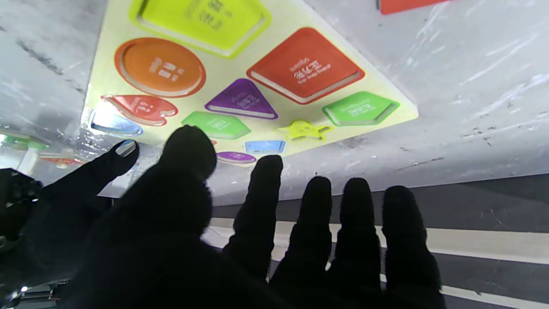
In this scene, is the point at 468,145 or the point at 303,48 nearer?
the point at 303,48

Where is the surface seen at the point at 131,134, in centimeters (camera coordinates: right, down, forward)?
(-14.2, -1.7, 22.8)

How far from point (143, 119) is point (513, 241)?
48.9cm

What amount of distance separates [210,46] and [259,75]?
31 millimetres

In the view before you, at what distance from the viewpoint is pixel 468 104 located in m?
0.16

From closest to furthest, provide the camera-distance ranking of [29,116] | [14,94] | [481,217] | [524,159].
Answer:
[14,94] < [29,116] < [524,159] < [481,217]

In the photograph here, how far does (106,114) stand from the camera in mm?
189

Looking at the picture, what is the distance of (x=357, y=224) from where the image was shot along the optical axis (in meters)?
0.13

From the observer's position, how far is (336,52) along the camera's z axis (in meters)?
0.12

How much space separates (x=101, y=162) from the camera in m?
0.20

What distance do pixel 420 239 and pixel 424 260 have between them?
1.0 centimetres

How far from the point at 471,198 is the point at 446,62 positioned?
0.35 meters

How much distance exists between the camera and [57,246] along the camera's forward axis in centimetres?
18.3

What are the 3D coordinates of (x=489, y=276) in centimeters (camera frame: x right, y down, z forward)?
(30.9, 18.2, 33.4)

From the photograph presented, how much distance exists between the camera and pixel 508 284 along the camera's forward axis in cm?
31.9

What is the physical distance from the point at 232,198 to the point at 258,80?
0.57 metres

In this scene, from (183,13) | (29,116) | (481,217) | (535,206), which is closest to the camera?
(183,13)

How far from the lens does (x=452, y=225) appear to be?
37.9 cm

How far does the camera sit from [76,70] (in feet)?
0.47

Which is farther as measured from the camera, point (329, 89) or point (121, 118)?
point (121, 118)

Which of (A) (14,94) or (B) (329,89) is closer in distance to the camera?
(B) (329,89)

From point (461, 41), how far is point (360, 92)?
5.4cm

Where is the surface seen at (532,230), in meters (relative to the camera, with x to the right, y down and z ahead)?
(0.349, 0.109, 0.312)
